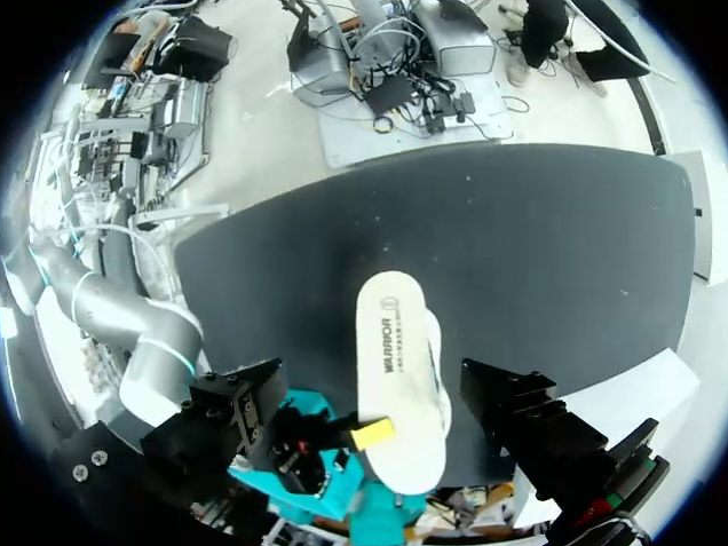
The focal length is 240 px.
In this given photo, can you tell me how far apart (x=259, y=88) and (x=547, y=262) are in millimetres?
1709

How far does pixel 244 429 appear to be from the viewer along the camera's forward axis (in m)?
0.063

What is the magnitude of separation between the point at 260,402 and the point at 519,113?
1248 millimetres

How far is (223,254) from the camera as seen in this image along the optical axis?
42.0 centimetres

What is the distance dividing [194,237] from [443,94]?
38.08 inches

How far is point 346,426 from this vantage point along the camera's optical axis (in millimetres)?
201

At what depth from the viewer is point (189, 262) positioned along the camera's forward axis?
0.476 metres

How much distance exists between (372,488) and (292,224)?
69.1 centimetres

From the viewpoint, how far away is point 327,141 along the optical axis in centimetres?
96.8

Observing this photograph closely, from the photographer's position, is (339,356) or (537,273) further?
(339,356)

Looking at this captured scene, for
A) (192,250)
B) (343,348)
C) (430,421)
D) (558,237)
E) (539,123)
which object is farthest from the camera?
(539,123)

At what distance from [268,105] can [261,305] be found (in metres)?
1.323

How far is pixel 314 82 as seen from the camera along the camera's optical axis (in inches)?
27.21

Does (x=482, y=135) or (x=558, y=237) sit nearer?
(x=558, y=237)

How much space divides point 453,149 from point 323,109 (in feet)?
3.139

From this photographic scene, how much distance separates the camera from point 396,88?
2.530 feet

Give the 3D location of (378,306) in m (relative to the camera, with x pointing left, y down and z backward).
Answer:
(-0.013, 0.031, -0.225)

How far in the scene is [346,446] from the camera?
0.189 meters

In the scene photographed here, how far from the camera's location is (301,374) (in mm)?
420

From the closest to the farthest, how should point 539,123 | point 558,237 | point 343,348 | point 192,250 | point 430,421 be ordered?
point 430,421, point 558,237, point 343,348, point 192,250, point 539,123

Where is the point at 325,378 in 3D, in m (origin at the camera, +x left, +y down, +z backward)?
(0.070, 0.188, -0.401)

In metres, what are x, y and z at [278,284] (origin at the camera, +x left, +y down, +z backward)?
(0.142, 0.018, -0.384)

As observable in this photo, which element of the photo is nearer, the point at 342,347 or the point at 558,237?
the point at 558,237
